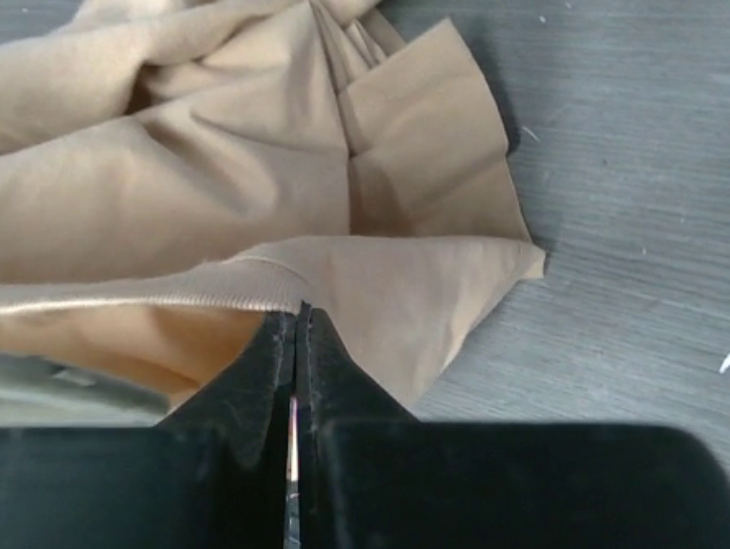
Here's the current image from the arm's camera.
[INFO] est. distance the surface at (x=285, y=254) to the t-shirt at (x=120, y=154): 9.6 cm
[INFO] lens-to-t-shirt at (x=120, y=154) distance: 23.2 cm
[INFO] the surface at (x=681, y=89) z-depth: 27.0 cm
